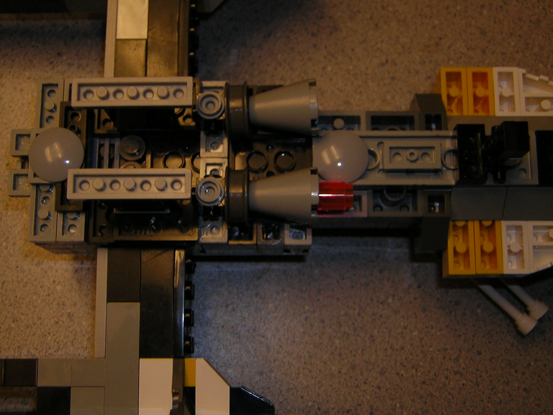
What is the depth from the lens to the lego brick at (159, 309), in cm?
23.9
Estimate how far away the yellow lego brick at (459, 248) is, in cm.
24.7
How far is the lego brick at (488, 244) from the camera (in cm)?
24.6
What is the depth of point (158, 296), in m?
0.234
